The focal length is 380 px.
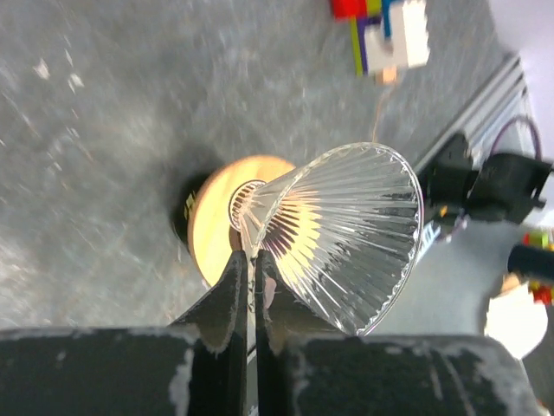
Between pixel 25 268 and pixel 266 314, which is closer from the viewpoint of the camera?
pixel 266 314

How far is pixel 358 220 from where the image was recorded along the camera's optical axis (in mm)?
200

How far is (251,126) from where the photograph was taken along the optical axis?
0.397m

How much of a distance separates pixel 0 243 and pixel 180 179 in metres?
0.158

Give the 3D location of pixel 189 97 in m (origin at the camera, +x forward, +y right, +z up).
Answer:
(0.354, -0.084, 0.105)

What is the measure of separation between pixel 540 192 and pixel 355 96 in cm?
24.4

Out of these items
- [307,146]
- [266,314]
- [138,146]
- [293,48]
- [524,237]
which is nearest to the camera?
[266,314]

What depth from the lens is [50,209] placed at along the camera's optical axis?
0.301 meters

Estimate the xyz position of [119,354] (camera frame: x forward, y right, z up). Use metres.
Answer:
(0.031, -0.014, -0.013)

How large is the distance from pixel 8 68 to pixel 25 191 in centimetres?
9.4

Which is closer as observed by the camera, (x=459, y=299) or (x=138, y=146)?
(x=138, y=146)

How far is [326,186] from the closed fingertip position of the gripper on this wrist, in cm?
7.0

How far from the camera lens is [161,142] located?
0.345 m

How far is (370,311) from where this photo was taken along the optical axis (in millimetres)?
189

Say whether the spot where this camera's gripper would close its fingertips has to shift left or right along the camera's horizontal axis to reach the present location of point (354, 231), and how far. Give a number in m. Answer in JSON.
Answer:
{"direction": "right", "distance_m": 0.051}

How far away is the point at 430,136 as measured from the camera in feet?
1.878

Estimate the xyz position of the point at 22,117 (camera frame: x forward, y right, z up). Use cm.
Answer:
(28.0, -19.9, 7.1)

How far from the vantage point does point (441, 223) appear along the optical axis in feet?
2.016

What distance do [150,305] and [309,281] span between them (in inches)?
8.57

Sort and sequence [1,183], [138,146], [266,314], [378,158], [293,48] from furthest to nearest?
1. [293,48]
2. [138,146]
3. [1,183]
4. [378,158]
5. [266,314]

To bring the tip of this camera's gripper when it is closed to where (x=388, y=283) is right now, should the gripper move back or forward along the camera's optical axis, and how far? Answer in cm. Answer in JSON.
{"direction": "forward", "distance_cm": 4.1}

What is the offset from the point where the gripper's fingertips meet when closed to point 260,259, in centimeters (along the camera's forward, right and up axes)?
(-2.2, 0.5, 0.2)

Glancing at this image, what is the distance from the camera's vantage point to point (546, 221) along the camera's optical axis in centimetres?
45.1

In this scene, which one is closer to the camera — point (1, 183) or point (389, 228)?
point (389, 228)

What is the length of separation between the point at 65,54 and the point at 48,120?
5.5cm

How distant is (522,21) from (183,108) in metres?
0.599

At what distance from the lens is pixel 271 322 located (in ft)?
0.255
